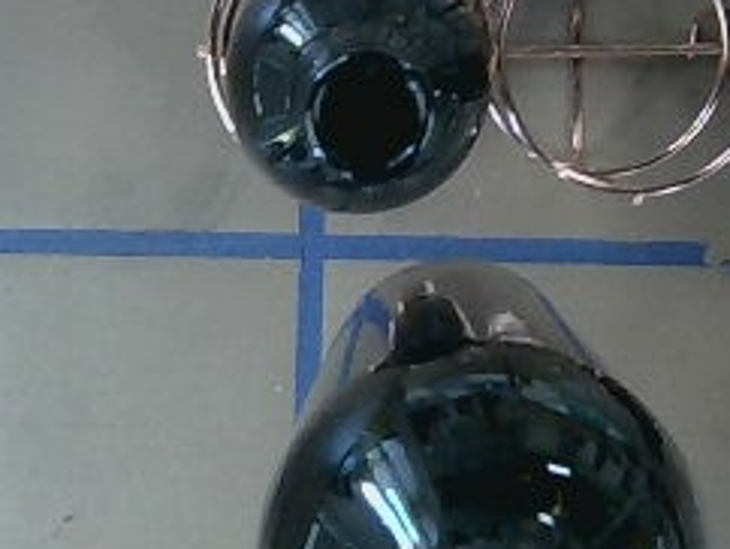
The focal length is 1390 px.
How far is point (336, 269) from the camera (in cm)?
53.9
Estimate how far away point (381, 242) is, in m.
0.538
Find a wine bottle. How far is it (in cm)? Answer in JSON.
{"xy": [360, 58], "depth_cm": 27.6}
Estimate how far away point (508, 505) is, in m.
0.196
